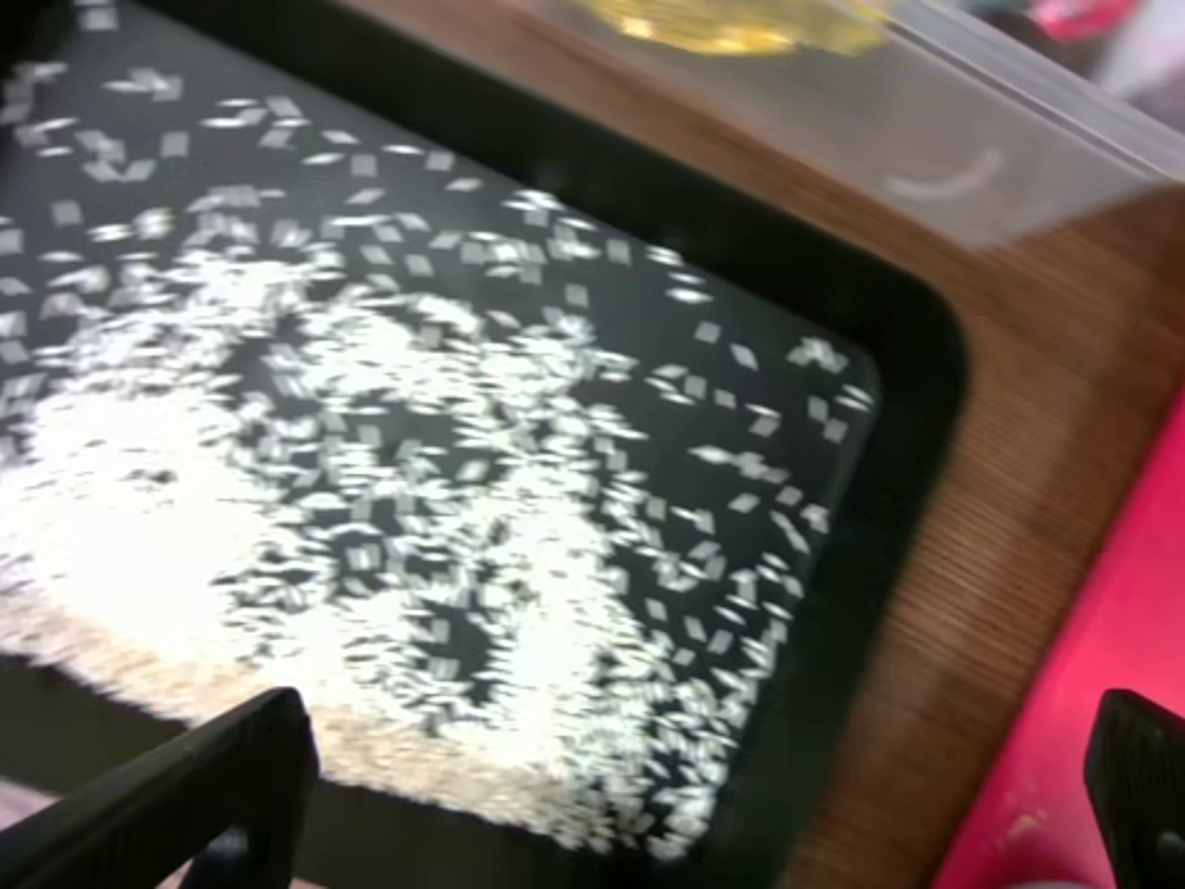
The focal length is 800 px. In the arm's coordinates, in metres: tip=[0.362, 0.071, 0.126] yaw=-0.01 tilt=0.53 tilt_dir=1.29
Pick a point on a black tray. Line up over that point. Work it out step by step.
Black tray: at (6, 717)
Spot straight below the gripper: (631, 588)
Gap right in the image ≈ -0.146 m
Gap up in the image ≈ -0.027 m
Image right, in the arm's axes = (cos(yaw), sin(yaw)) = (cos(-0.01), sin(-0.01)) = (1.000, -0.010)
Image up, in the arm's axes = (-sin(yaw), cos(yaw)) = (0.010, 1.000)
Move = gap right · image right + gap up · image up = -0.146 · (1.000, -0.010) + (-0.027) · (0.010, 1.000) = (-0.146, -0.026) m
Target = tip + move = (0.362, 0.071) + (-0.146, -0.026) = (0.216, 0.045) m
Length of the move = √((-0.146)² + (-0.026)²) = 0.148 m
Lined up before the move (within 0.02 m)? 0.148 ≥ 0.02, so no
